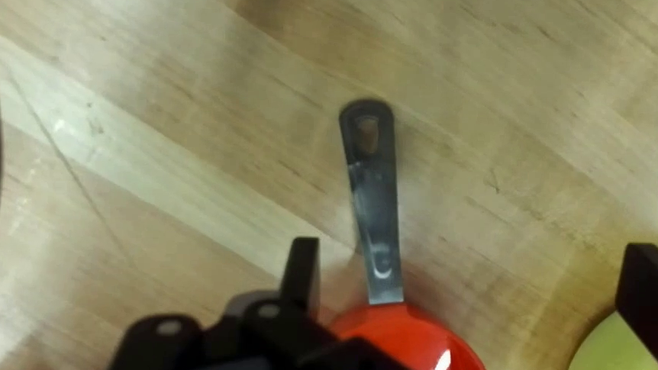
- sensor-to-pixel (120,365) distance: 0.098 metres
- sensor-to-yellow bowl @ (607,355) distance: 0.216 metres
- sensor-to-small red cup @ (416,342) distance: 0.206 metres
- sensor-to-pixel (8,238) distance: 0.222 metres
- sensor-to-pixel (436,355) distance: 0.206 metres
- sensor-to-pixel (626,50) distance: 0.212 metres
